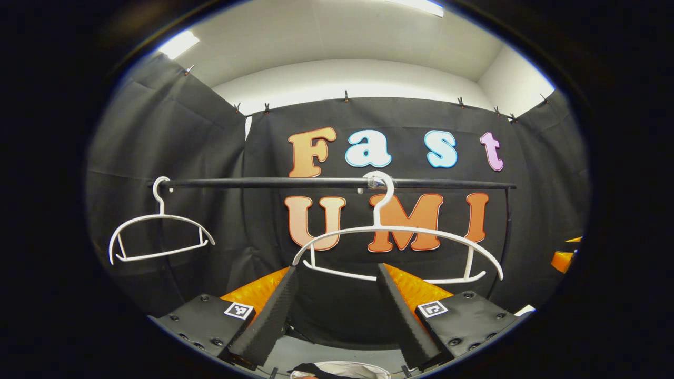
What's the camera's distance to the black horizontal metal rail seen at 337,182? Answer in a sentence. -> From the viewpoint of this photo, the black horizontal metal rail seen at 337,182 is 25 cm away.
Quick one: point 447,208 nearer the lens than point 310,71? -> Yes
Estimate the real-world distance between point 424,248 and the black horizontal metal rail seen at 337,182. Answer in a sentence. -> Point 424,248 and the black horizontal metal rail seen at 337,182 sit about 69 cm from each other.
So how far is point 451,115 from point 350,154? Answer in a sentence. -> The vector from point 451,115 to point 350,154 has a length of 72 cm.
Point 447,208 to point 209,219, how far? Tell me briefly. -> distance from point 447,208 to point 209,219 is roughly 125 cm
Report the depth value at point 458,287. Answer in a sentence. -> Relative to the camera, point 458,287 sits at a depth of 62 cm.
